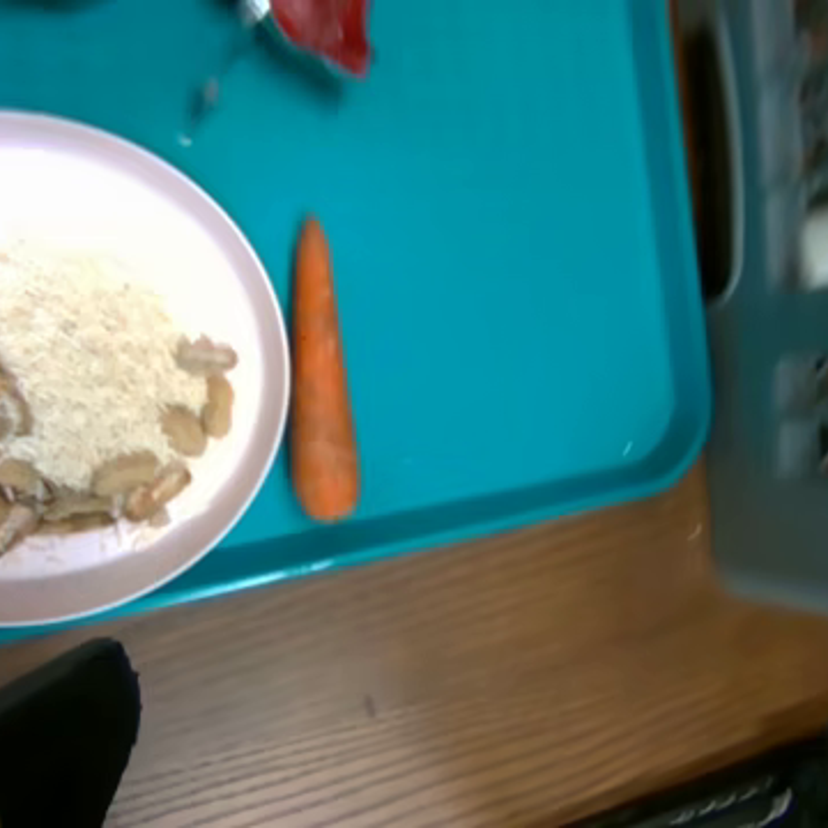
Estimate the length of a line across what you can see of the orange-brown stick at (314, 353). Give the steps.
True span ≈ 12.6 cm
Opposite edges: (303, 229), (329, 520)
Span in the image = √((329 - 303)² + (520 - 229)²) = 292 px
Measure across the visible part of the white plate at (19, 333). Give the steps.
True span ≈ 18.7 cm
Opposite edges: (19, 113), (19, 624)
Span in the image = 624 - 113 = 511 px
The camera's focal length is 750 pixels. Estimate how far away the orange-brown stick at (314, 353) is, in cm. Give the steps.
Depth = focal length × true span / span in the image = 750 × 12.6 / 292 = 32.4 cm
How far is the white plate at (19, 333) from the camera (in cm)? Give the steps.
Depth = focal length × true span / span in the image = 750 × 18.7 / 511 = 27.4 cm
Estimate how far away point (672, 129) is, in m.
0.400
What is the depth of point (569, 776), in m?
0.395
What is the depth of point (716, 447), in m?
0.423
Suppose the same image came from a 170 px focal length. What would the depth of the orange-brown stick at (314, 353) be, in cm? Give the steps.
Depth = focal length × true span / span in the image = 170 × 12.6 / 292 = 7.3 cm
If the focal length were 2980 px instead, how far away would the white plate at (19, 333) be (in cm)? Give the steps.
Depth = focal length × true span / span in the image = 2980 × 18.7 / 511 = 109.1 cm
